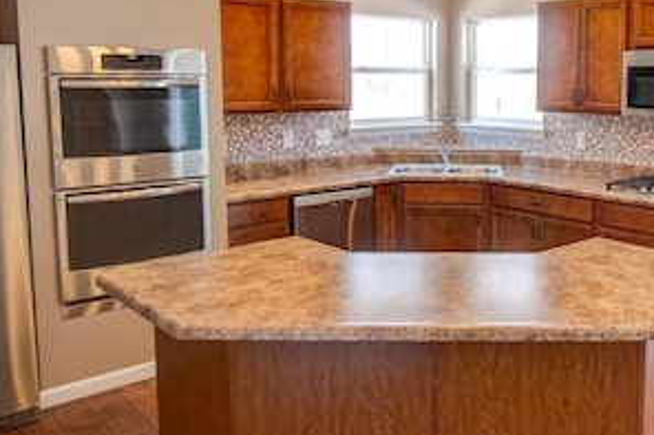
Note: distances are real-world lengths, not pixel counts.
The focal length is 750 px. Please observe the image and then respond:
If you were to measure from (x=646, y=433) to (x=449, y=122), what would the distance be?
3.96 meters

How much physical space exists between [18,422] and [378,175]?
2.45 metres

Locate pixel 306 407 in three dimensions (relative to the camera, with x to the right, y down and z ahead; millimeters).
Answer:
(-50, 546, 2247)

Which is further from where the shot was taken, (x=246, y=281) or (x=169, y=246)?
(x=169, y=246)

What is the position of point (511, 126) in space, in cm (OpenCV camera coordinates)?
(137, -67, 544)

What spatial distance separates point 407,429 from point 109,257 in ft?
6.80

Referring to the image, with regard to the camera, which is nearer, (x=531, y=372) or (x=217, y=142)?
(x=531, y=372)

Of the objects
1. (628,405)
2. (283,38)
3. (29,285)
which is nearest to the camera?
(628,405)

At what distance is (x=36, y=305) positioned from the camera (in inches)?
146

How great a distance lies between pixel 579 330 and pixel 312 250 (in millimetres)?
1147

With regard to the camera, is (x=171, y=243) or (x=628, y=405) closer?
(x=628, y=405)

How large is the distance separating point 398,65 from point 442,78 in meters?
0.40

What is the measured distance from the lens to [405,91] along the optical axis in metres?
5.69

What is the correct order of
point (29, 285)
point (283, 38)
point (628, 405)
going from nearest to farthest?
point (628, 405) < point (29, 285) < point (283, 38)

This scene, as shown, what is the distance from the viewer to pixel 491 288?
2.20 m

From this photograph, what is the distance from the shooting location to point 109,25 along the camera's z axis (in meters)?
3.68

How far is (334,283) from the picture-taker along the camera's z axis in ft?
7.56

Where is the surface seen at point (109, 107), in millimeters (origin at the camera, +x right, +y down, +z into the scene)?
(-996, -524, 3706)

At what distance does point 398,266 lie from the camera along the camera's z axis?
2.50 metres

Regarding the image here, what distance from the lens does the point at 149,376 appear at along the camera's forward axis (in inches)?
161

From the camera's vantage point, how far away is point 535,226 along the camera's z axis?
4551 millimetres

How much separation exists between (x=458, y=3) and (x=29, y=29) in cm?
324

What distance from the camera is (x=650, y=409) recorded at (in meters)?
2.11
